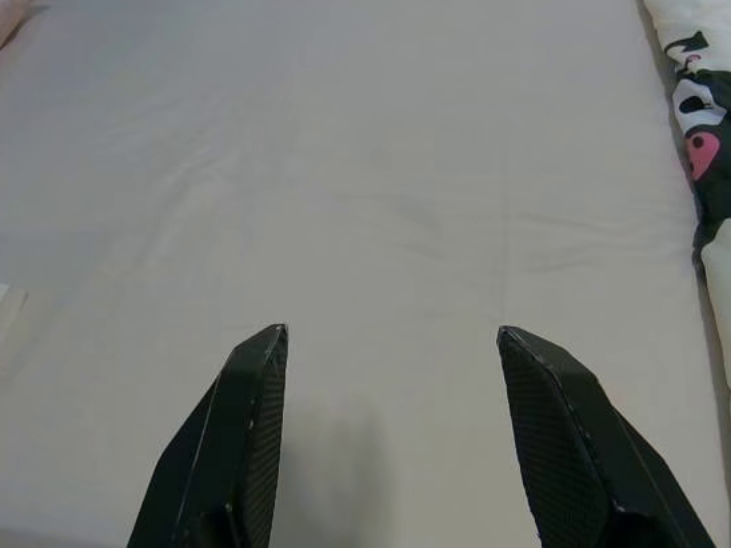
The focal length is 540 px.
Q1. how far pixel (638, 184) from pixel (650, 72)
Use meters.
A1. Approx. 0.149 meters.

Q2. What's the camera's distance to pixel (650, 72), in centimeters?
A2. Approx. 51.2 centimeters.

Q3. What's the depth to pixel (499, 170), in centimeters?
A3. Approx. 45.1 centimeters.

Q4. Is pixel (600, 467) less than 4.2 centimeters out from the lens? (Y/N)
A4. N.

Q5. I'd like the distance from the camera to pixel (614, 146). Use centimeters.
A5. Approx. 45.9 centimeters.

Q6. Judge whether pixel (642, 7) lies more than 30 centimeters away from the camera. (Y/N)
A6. Y.

